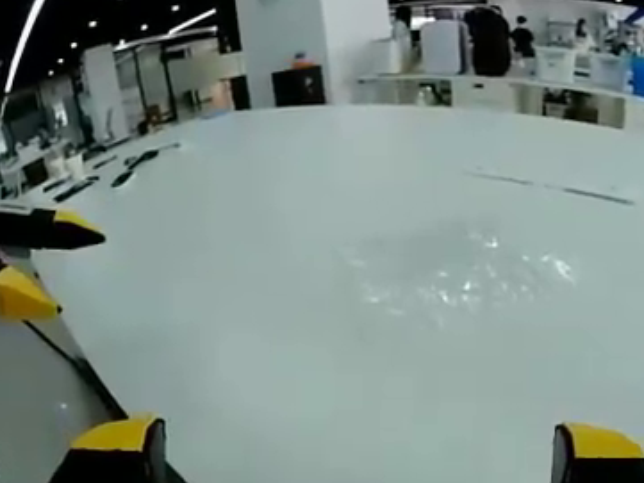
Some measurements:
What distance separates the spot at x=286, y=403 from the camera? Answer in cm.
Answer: 24.5 cm
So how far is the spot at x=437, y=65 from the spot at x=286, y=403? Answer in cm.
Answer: 266.5 cm
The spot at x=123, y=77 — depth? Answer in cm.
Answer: 541.6 cm
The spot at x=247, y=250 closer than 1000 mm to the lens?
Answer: yes
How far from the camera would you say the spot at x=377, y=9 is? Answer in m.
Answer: 2.930 m
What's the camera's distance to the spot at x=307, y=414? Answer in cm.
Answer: 23.5 cm
